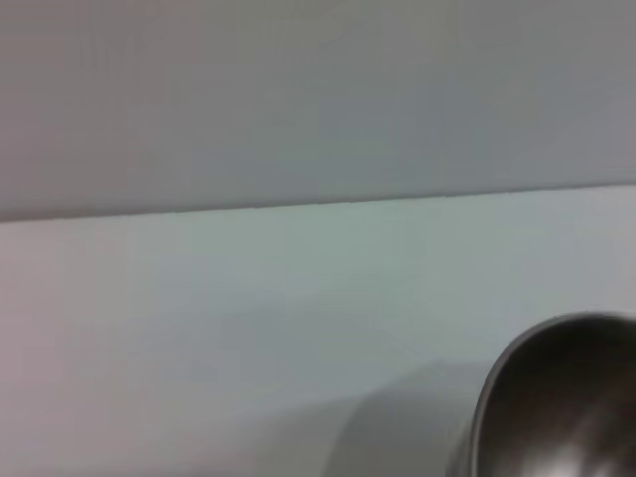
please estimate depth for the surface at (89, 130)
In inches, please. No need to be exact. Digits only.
14
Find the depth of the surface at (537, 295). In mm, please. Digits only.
407
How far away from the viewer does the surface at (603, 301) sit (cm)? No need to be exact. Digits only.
41
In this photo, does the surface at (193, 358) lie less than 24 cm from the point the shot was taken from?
no
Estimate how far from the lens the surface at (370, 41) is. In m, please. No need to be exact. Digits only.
0.35
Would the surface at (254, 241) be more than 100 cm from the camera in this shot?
no
